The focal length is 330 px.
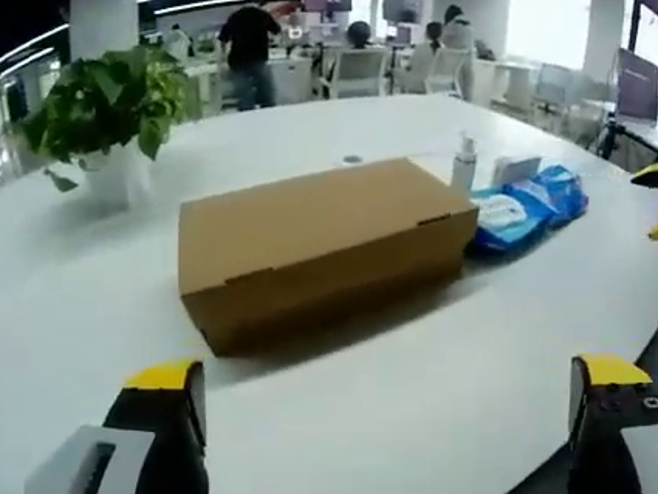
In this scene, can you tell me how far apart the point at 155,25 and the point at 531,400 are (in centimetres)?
700.8

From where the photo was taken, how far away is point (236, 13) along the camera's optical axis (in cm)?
213.8

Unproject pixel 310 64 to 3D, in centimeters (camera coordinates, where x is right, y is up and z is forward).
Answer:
(-24.2, 175.4, 283.2)

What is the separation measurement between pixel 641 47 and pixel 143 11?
27.182 feet

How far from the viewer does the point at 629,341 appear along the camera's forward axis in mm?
239

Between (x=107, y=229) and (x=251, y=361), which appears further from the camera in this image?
(x=107, y=229)

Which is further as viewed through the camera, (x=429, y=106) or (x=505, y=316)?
(x=429, y=106)

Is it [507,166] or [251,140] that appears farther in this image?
[251,140]

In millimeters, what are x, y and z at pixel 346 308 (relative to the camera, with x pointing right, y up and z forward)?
(16, -62, 323)

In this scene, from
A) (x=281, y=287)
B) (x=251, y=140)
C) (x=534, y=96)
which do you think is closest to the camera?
(x=281, y=287)

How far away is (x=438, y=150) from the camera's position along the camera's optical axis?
685 millimetres

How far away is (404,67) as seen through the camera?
311.0 cm

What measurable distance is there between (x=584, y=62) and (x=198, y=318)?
549.0 centimetres

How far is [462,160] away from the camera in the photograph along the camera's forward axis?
439mm

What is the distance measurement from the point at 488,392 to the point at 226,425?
0.225 metres

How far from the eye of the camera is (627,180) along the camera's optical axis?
0.557 metres

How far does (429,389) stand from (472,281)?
6.08 inches

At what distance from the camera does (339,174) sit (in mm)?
391

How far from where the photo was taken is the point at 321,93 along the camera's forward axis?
2.828m

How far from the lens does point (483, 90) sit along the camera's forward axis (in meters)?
3.710

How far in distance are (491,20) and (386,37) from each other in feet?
9.256

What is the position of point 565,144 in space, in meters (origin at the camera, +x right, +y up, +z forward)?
(0.695, 0.299, 0.750)

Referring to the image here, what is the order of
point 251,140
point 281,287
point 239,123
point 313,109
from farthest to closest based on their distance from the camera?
point 313,109 → point 239,123 → point 251,140 → point 281,287
